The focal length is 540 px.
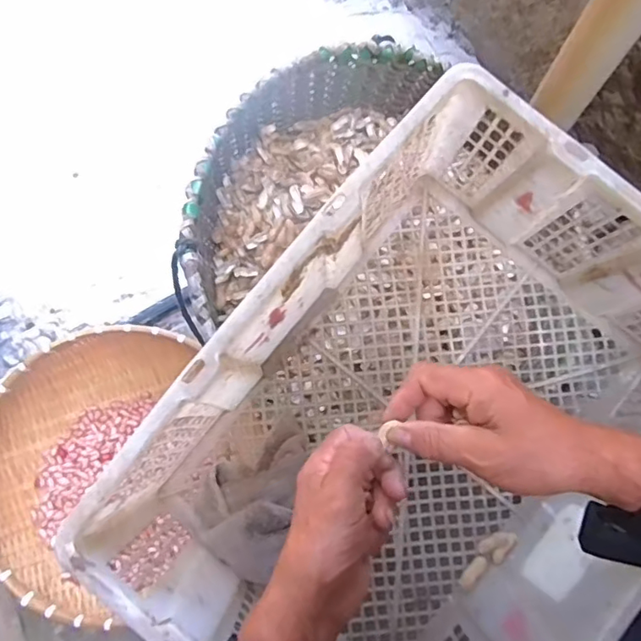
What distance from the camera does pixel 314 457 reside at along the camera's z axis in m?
0.378

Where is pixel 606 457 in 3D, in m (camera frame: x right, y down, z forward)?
(0.169, 0.081, 0.319)

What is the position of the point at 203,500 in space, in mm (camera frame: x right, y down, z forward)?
(-114, 175, 527)

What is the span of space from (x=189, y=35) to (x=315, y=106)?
51.1 centimetres

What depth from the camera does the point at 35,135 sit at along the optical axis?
1007 mm

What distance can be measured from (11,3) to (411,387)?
1.205 m

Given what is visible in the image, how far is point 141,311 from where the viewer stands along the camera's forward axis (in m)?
0.844

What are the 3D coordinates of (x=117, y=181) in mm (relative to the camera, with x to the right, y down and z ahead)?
(-354, -243, 947)

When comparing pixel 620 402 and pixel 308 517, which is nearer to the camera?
pixel 308 517

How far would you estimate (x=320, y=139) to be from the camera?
69.9cm

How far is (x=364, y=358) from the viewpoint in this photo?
22.13 inches

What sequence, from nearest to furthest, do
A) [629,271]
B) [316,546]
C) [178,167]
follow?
[316,546], [629,271], [178,167]

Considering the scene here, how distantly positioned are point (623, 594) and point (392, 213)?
0.391 metres

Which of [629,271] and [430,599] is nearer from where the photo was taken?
[629,271]

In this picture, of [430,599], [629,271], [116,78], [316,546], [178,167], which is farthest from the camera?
[116,78]

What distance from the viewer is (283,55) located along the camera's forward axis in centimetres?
105.3

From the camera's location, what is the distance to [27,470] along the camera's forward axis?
749 mm

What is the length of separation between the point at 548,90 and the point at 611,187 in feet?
1.387

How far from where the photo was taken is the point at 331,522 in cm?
32.5

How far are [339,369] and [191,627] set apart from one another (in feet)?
0.874

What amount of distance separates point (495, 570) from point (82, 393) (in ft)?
1.938

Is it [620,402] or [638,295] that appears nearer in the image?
[638,295]

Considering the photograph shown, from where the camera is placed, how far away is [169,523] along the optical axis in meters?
0.499
